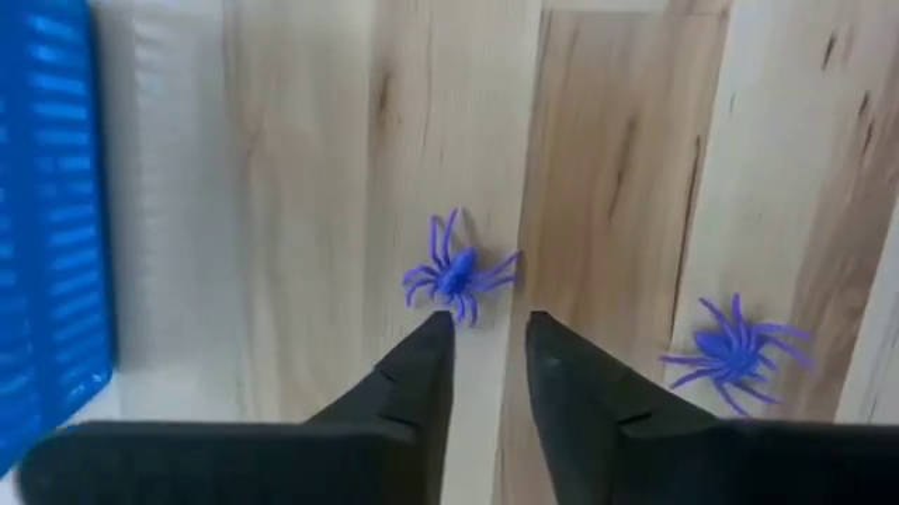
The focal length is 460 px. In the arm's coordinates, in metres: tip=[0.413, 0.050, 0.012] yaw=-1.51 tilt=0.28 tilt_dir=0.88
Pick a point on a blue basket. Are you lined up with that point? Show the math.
Blue basket: at (54, 288)
Going straight down, the gripper lands at: (503, 313)
Offset right in the image ≈ -0.125 m
Offset up in the image ≈ 0.009 m
Image right, in the arm's axes = (cos(yaw), sin(yaw)) = (cos(-1.51), sin(-1.51)) = (0.061, -0.998)
Image up, in the arm's axes = (-sin(yaw), cos(yaw)) = (0.998, 0.061)
Move = offset right × image right + offset up × image up = -0.125 × (0.061, -0.998) + 0.009 × (0.998, 0.061) = (0.001, 0.125) m
Target = tip + move = (0.413, 0.050) + (0.001, 0.125) = (0.414, 0.175) m
Length of the move = √(0.001² + 0.125²) = 0.125 m
Lined up (within 0.02 m)? 0.125 ≥ 0.02, so no
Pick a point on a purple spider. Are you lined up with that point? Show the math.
Purple spider: at (454, 278)
Going straight down, the gripper lands at: (503, 313)
Offset right in the image ≈ -0.014 m
Offset up in the image ≈ 0.010 m
Image right, in the arm's axes = (cos(yaw), sin(yaw)) = (cos(-1.51), sin(-1.51)) = (0.061, -0.998)
Image up, in the arm's axes = (-sin(yaw), cos(yaw)) = (0.998, 0.061)
Move = offset right × image right + offset up × image up = -0.014 × (0.061, -0.998) + 0.010 × (0.998, 0.061) = (0.009, 0.015) m
Target = tip + move = (0.413, 0.050) + (0.009, 0.015) = (0.422, 0.065) m
Length of the move = √(0.009² + 0.015²) = 0.017 m
Lined up (within 0.02 m)? 0.017 < 0.02, so yes
